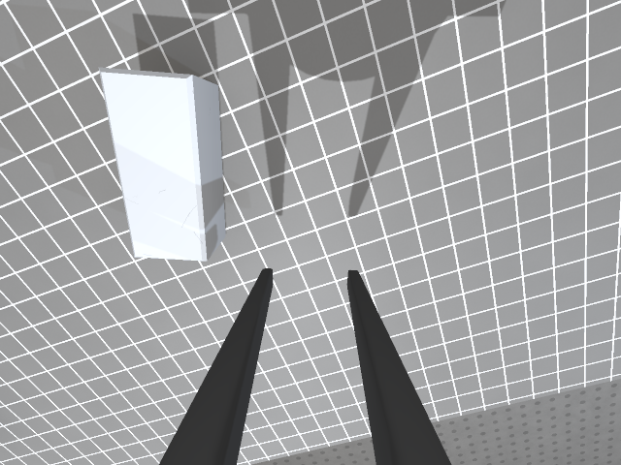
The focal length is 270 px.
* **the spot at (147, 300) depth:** 15.8 cm
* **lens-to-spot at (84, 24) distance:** 10.9 cm
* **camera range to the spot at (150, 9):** 10.7 cm
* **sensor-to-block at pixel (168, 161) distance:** 9.9 cm
